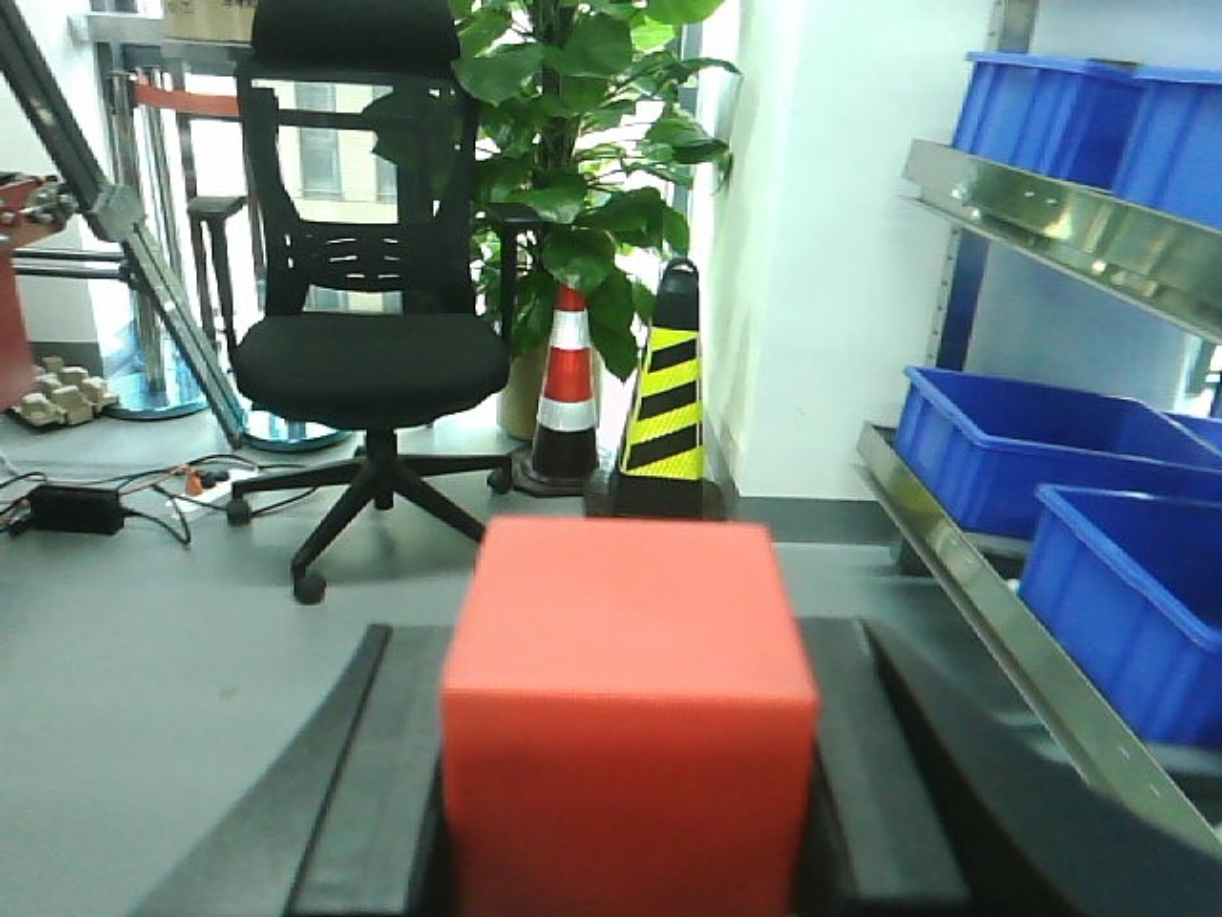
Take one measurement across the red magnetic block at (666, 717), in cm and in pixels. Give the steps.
Actual size ≈ 3.1 cm
Endpoints: (443, 717), (816, 717)
Size in the image = 816 - 443 = 373 px
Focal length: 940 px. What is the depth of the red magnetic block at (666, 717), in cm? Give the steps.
Depth = focal length × actual size / size in the image = 940 × 3.1 / 373 = 7.8 cm
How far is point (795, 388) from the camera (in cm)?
198.3
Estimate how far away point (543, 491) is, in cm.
227.3
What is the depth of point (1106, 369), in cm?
194.3
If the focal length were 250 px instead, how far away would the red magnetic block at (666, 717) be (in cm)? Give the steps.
Depth = focal length × actual size / size in the image = 250 × 3.1 / 373 = 2.1 cm
